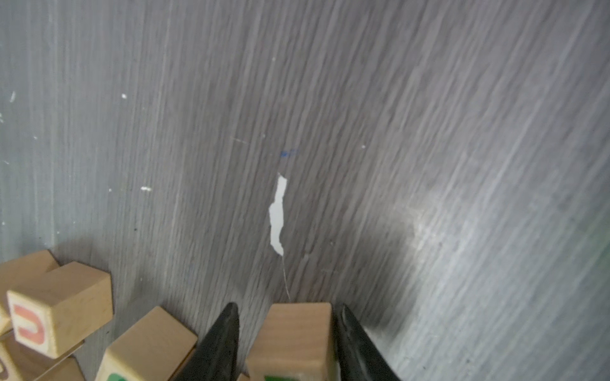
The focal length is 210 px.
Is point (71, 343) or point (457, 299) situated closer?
point (457, 299)

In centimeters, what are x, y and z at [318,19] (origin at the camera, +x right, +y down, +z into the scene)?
(0.8, -5.5, 7.3)

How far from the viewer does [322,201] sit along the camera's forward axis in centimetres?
8.6

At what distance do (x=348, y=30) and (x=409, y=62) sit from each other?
23 millimetres

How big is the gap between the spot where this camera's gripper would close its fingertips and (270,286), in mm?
16

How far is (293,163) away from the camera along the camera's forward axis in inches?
3.36

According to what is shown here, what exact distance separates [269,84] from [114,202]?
10.1 centimetres

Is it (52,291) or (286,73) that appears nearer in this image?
(286,73)

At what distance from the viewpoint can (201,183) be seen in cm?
9.7

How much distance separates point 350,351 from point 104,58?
15.3 cm

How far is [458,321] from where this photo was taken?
0.082 meters

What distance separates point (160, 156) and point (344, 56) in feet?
0.293

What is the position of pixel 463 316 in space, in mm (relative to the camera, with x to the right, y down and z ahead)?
(64, 44, 81)

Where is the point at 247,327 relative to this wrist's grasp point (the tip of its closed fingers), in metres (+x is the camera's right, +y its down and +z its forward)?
(-0.025, 0.013, 0.013)

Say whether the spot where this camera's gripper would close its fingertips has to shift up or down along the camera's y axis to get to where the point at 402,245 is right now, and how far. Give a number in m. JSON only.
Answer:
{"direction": "up", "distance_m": 0.032}

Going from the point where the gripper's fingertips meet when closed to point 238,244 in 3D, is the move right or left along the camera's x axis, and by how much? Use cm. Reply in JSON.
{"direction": "left", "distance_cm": 2.8}

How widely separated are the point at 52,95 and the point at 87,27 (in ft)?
0.133

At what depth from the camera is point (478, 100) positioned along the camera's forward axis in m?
0.067

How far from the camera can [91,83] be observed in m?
0.102

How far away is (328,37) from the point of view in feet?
0.241

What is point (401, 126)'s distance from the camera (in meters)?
0.074

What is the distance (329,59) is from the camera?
7.5cm

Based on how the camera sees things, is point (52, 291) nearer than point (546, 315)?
No

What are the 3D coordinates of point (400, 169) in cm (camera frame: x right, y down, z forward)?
(3.7, -0.8, 7.6)

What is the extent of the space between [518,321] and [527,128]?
6.3 cm
